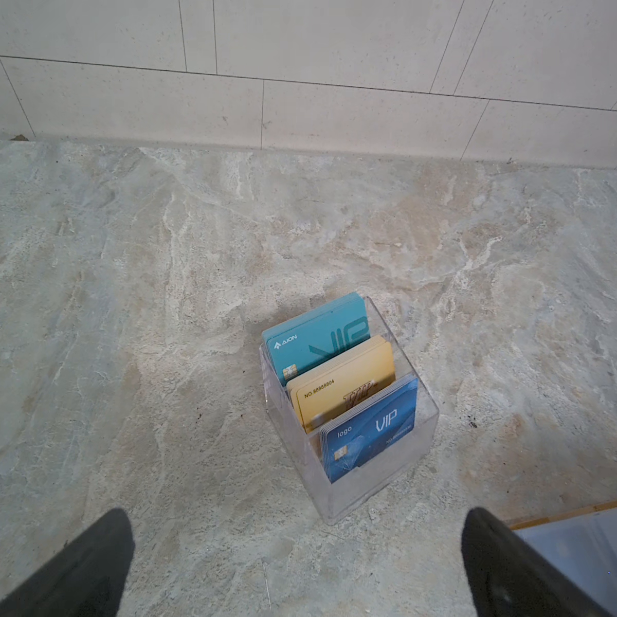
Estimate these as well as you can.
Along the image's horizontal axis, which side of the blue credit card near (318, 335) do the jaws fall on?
left
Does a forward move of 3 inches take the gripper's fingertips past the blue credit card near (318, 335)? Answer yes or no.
no
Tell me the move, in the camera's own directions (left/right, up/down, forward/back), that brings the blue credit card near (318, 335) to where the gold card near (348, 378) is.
0.9 inches to the right, then 1.2 inches down, then 0.1 inches back
